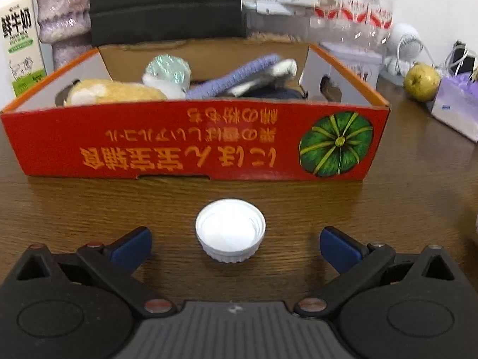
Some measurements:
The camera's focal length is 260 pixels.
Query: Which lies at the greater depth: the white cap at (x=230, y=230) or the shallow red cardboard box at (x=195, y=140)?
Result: The shallow red cardboard box.
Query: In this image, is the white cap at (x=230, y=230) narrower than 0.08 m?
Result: Yes.
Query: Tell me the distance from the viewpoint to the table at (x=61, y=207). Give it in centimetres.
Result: 17.7 cm.
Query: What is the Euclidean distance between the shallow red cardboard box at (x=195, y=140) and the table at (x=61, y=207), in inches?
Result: 4.9 in.
